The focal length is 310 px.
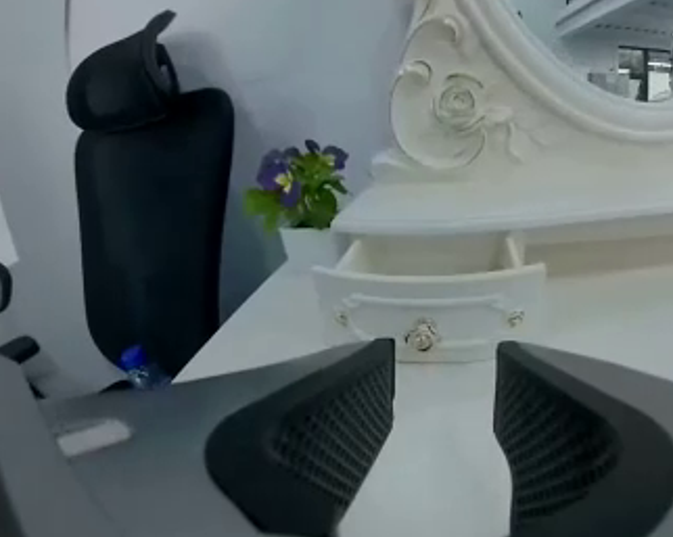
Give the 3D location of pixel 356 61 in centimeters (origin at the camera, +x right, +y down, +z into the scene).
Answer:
(1.1, -28.7, 39.2)

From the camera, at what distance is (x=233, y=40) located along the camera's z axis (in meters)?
0.456

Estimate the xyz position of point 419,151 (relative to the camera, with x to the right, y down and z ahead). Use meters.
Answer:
(0.092, -0.136, 0.345)

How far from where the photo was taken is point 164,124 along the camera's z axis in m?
0.475

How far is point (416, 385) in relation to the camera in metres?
0.231

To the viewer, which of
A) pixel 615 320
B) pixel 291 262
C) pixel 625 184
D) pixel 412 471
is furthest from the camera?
pixel 291 262

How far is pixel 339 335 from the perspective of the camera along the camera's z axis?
0.875ft

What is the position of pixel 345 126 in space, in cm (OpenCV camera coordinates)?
(0.5, -20.6, 44.4)

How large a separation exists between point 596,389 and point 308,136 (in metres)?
0.490

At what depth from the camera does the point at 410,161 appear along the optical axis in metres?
0.355

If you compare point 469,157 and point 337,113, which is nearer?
point 469,157

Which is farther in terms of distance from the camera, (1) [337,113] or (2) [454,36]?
(1) [337,113]

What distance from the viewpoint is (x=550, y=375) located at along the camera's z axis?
0.075m

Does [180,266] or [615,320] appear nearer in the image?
[615,320]

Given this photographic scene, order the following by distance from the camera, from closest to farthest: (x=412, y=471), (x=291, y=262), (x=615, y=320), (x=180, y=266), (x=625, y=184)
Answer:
(x=412, y=471) < (x=615, y=320) < (x=625, y=184) < (x=291, y=262) < (x=180, y=266)

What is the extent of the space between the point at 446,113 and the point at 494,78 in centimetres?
7.0

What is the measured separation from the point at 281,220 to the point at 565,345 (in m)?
0.316

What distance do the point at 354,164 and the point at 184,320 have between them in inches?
14.23

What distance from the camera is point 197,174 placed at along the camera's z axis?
45.3 centimetres

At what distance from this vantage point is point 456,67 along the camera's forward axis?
28.5cm

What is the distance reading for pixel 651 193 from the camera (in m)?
0.212

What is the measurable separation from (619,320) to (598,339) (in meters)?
0.035

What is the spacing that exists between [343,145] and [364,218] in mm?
217
